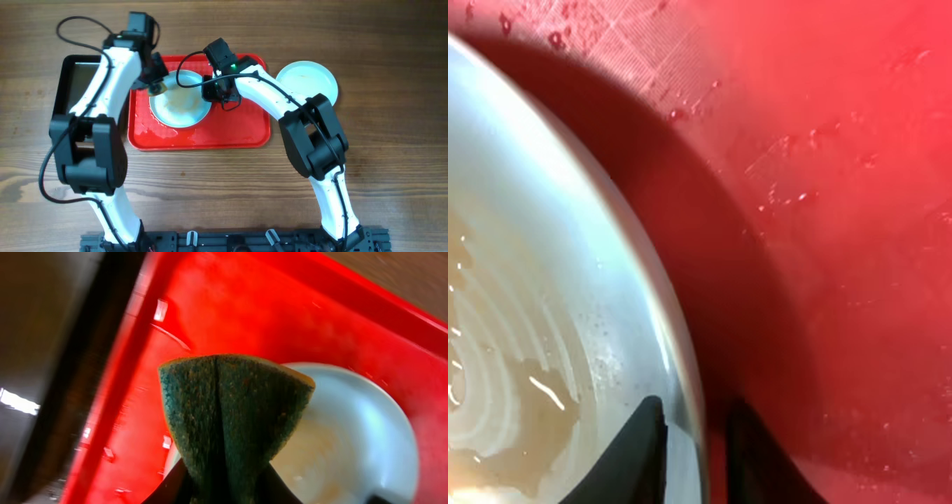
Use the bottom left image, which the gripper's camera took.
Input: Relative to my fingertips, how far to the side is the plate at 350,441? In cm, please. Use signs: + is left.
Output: -10
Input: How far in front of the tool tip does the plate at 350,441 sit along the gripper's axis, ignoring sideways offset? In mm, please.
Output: 70
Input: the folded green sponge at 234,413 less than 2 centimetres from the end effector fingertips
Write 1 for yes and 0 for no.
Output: 0
